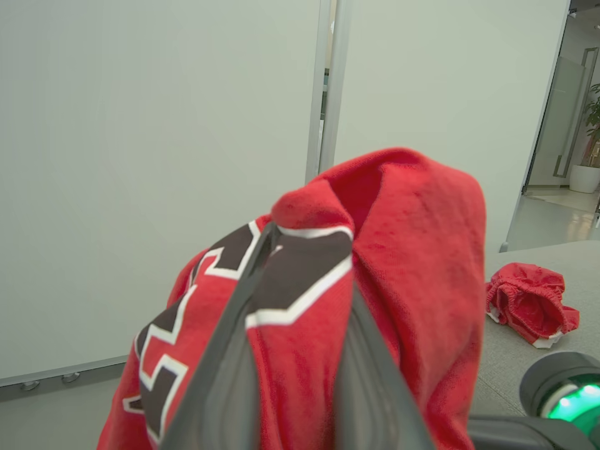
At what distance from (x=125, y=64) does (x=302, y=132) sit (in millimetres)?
409

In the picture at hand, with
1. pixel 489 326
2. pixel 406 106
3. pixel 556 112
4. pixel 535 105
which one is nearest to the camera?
pixel 489 326

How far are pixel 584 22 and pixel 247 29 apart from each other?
16.688 ft

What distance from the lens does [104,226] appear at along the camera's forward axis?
2.056 feet

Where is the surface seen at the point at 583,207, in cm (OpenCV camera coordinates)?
(337.5, -21.1, 365.0)

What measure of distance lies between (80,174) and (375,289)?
2.226 feet

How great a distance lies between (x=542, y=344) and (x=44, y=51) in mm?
939

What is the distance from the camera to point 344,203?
10.0 cm

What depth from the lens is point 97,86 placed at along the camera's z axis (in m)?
0.545

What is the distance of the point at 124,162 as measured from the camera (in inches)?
23.92

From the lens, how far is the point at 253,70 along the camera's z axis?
66.9 centimetres

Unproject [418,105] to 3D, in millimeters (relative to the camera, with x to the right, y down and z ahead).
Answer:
(355, -356, 914)

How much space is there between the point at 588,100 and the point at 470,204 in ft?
18.319

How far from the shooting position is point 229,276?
94 millimetres

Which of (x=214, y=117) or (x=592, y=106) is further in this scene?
(x=592, y=106)

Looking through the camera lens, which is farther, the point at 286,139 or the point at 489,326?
the point at 286,139

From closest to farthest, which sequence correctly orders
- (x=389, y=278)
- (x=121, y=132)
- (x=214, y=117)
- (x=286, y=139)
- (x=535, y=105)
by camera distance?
1. (x=389, y=278)
2. (x=121, y=132)
3. (x=214, y=117)
4. (x=286, y=139)
5. (x=535, y=105)

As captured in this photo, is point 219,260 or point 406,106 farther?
point 406,106

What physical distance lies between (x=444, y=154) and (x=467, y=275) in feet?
3.458

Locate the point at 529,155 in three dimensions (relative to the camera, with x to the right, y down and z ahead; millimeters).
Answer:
(928, -283, 1245)

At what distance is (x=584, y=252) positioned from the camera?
0.862 metres

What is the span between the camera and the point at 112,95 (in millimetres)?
561

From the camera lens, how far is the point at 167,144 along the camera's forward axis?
635mm
